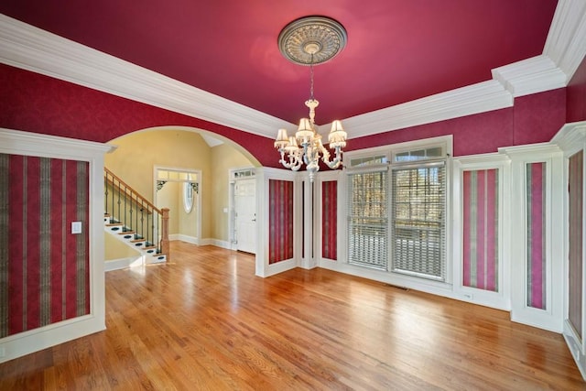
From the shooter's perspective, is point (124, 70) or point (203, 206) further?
point (203, 206)

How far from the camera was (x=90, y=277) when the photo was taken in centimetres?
262

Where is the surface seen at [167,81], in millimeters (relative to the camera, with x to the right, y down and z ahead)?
(-1590, -1445, 3027)

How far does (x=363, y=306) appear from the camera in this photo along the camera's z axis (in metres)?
3.32

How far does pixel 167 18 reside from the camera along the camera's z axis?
6.73 ft

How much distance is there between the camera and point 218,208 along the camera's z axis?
25.4 ft

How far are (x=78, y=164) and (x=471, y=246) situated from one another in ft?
16.6

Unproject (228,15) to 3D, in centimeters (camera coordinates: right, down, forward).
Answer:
(-54, -151, 201)

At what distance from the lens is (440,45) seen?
241 cm

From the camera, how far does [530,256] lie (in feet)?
9.29

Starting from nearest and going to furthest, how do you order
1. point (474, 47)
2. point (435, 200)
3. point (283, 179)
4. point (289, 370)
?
point (289, 370) → point (474, 47) → point (435, 200) → point (283, 179)

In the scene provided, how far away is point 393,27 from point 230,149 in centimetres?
587

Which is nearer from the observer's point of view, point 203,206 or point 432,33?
point 432,33

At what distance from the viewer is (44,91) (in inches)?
93.2

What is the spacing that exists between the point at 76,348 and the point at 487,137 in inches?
215

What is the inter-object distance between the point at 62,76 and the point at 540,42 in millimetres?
4824

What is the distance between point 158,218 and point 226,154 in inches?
105

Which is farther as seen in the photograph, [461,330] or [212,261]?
[212,261]

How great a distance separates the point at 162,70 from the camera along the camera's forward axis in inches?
112

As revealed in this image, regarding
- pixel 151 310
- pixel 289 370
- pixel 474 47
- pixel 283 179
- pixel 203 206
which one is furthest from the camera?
pixel 203 206

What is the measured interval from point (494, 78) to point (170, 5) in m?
3.70

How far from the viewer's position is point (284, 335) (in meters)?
2.61

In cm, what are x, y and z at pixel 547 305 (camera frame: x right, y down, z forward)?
(288, 125, 272)
